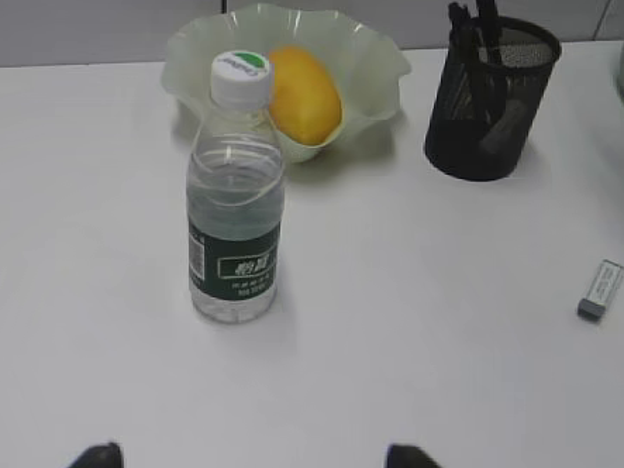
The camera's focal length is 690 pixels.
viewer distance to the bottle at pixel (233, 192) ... 38.5 centimetres.
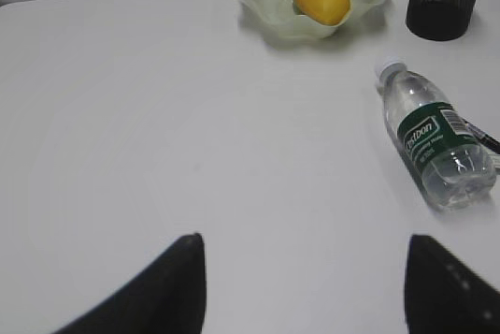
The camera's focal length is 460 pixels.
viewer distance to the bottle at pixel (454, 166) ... 38.1 centimetres.
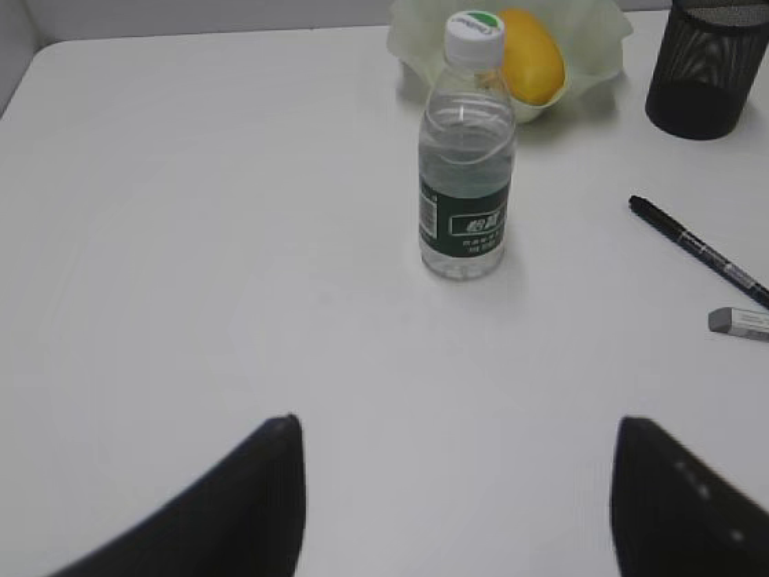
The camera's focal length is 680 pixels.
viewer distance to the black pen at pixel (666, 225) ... 49.2 centimetres.
